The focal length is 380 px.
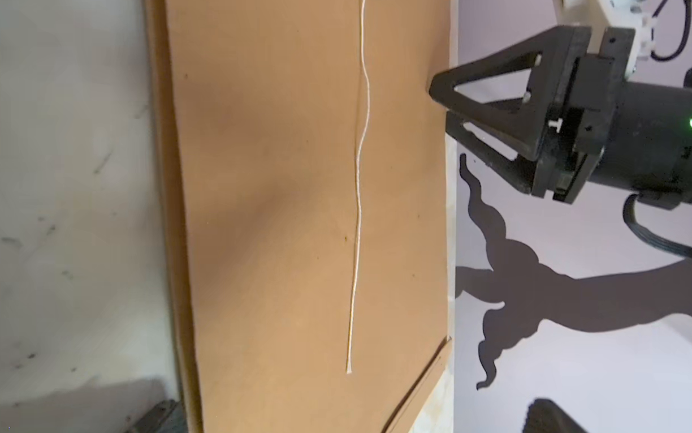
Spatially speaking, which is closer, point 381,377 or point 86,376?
point 86,376

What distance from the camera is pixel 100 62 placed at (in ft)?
0.24

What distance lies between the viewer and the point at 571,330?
0.38m

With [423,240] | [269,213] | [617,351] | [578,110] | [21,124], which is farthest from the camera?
[617,351]

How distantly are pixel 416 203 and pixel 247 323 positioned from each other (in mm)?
145

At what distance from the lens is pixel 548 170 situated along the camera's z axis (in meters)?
0.22

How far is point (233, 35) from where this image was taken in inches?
3.99

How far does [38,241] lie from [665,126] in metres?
0.25

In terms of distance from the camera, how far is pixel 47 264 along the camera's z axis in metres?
0.07

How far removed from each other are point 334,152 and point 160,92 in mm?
75

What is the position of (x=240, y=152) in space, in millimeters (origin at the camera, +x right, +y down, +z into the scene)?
(-30, -17, 107)

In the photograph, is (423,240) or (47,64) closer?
(47,64)

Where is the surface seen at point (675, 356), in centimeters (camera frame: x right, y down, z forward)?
(29.8, 11.8, 34.1)

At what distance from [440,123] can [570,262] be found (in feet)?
0.69

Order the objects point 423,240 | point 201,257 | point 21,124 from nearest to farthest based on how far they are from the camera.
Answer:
1. point 21,124
2. point 201,257
3. point 423,240

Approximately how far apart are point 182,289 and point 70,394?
0.03 metres

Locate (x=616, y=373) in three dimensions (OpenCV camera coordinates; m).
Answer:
(0.263, 0.143, 0.368)

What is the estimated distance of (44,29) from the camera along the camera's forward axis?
66 millimetres

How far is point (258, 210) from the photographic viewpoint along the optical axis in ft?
0.38

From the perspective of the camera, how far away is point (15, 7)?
0.06 m

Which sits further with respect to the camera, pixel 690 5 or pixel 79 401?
pixel 690 5

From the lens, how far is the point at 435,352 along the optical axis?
0.980ft

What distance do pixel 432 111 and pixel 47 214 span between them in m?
0.22
